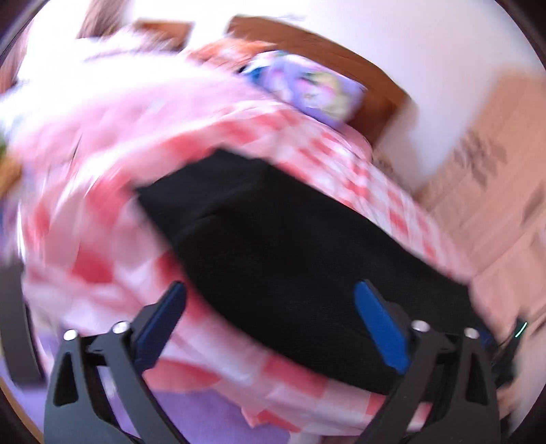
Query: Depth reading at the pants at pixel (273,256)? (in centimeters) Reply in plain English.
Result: From where the picture was taken, the pants at pixel (273,256) is about 17.1 centimeters away.
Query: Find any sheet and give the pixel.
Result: (102,239)
